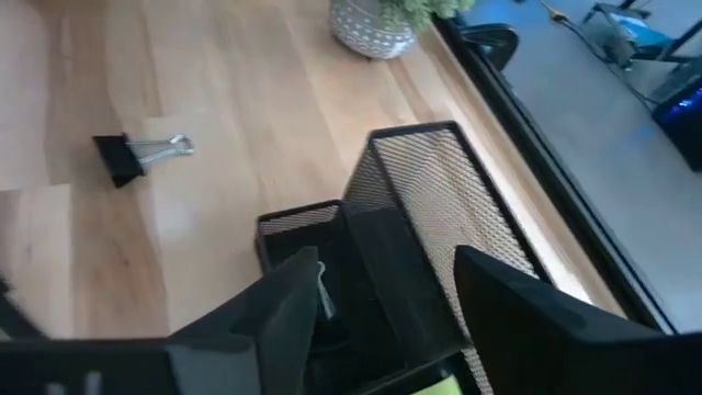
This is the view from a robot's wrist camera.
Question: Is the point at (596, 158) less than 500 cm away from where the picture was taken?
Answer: yes

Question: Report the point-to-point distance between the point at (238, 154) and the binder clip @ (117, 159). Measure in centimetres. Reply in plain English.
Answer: About 7.4 cm, straight-line.

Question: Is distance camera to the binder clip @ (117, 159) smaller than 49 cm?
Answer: yes

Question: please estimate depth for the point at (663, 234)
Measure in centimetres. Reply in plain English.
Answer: The depth is 171.9 cm.

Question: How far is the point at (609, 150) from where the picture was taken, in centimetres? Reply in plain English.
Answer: That's 194.9 cm.

